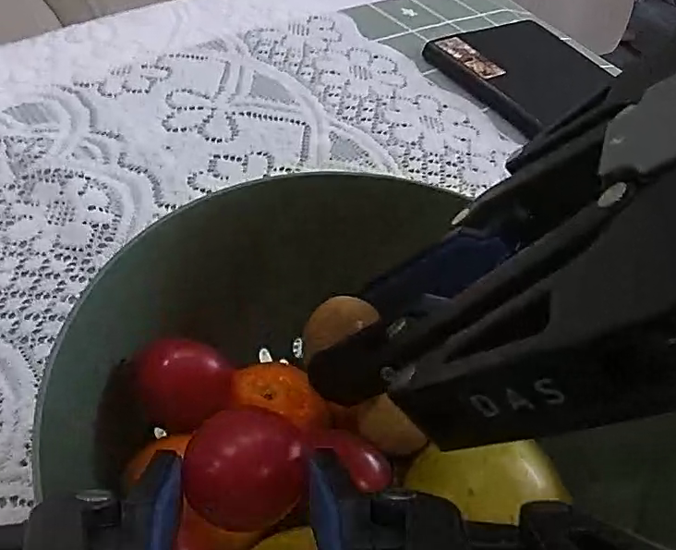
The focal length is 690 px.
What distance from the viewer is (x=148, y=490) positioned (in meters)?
0.116

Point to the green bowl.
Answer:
(101, 332)

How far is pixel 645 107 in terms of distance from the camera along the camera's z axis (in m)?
0.144

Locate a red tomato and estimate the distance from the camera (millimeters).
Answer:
[243,470], 143 millimeters

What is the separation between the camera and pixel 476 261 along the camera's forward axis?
191 millimetres

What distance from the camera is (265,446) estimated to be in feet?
0.483

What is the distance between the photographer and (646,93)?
14.8 cm

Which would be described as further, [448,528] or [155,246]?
[155,246]

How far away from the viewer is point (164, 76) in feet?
1.344

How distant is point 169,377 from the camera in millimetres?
205

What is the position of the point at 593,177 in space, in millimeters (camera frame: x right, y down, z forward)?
(67, -26, 171)

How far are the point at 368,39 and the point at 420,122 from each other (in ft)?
0.342

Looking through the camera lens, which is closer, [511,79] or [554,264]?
[554,264]

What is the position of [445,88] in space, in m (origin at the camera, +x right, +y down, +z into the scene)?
(0.076, -0.129, 0.464)

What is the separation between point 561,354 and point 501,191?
9.2 centimetres

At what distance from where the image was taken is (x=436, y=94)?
455mm

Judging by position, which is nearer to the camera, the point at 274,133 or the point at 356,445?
the point at 356,445

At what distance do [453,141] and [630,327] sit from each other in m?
0.339
